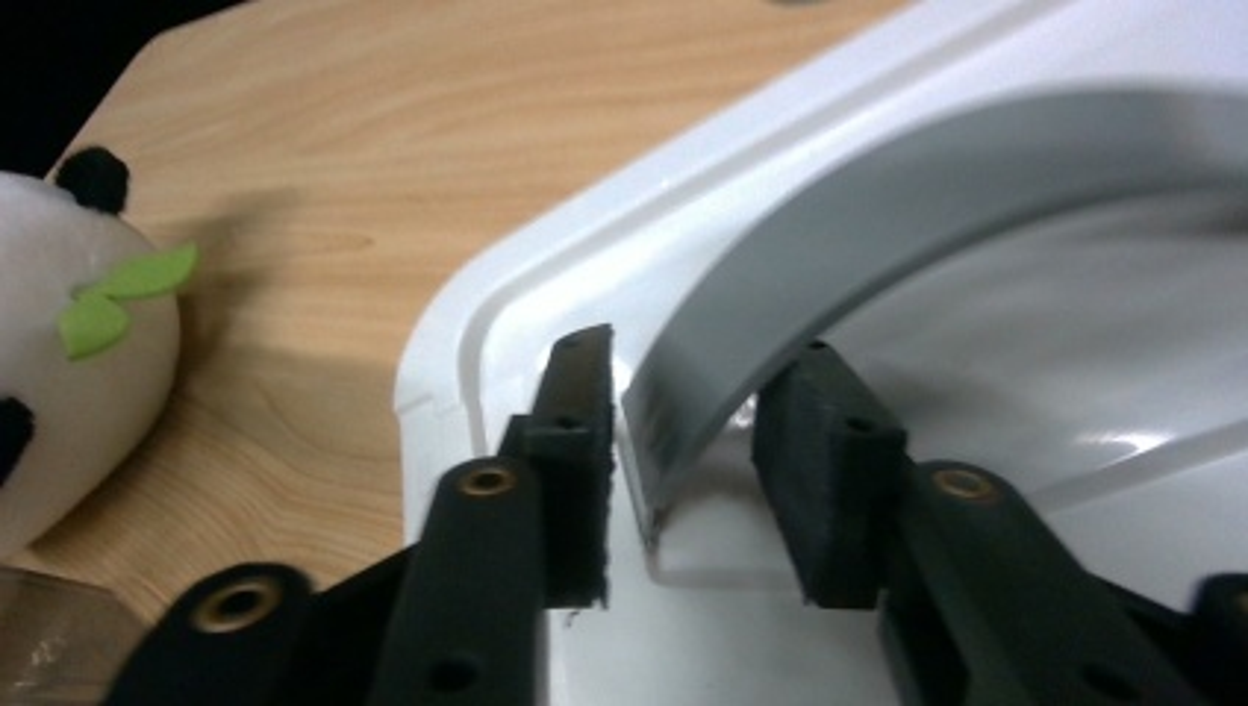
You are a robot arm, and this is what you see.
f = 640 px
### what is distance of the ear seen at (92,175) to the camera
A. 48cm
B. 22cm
B

